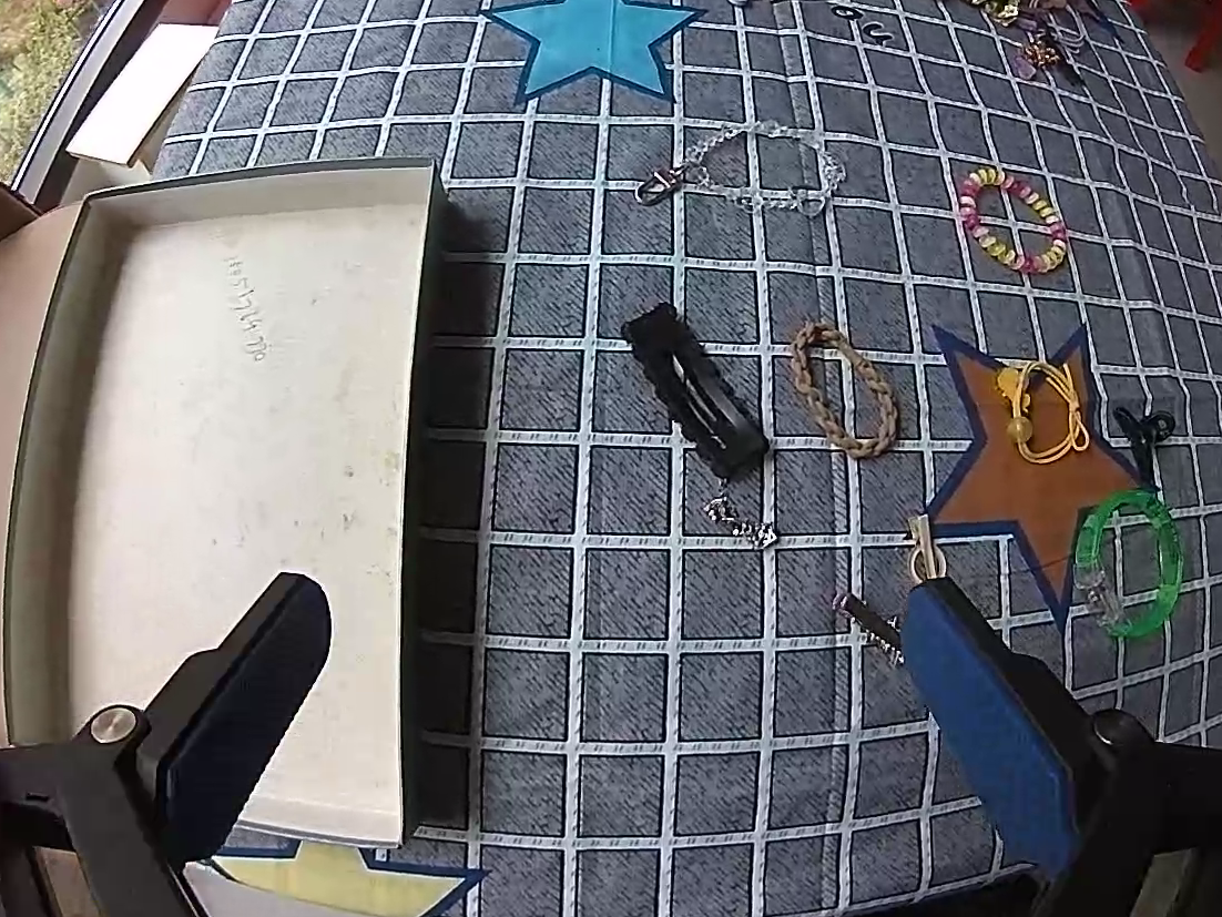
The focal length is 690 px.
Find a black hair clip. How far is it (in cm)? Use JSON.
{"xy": [688, 383], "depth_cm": 29.8}
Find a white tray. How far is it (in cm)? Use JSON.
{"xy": [219, 413], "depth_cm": 28.2}
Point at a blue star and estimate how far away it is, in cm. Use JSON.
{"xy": [582, 32], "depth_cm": 37.1}
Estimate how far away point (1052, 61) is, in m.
0.39
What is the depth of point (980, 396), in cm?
30.4
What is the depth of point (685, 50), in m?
0.37
